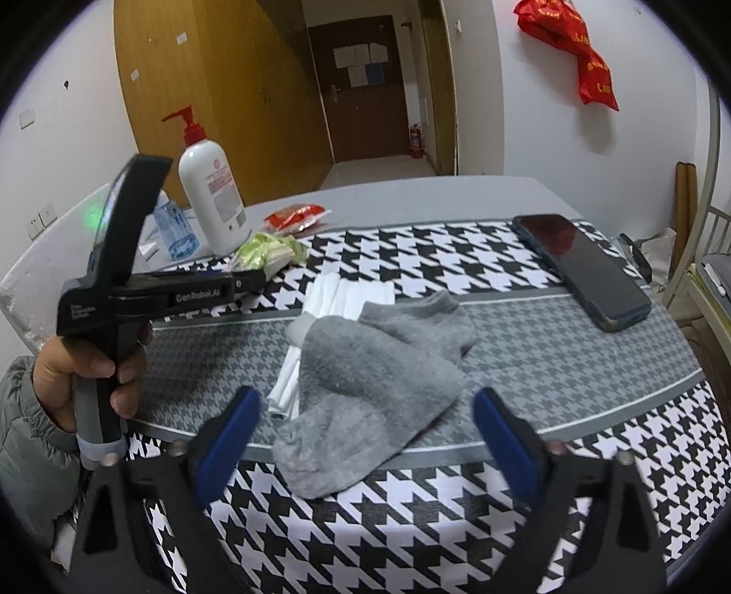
Which way would a fan aimed from the grey sock near (377, 378) at the phone push the air, right or left as seen by the camera?
1) left
2) right
-> 2) right
To drag the phone toward the centre of the photo, which way should it be pulled, left or right?
1) left
2) right
-> 1) left
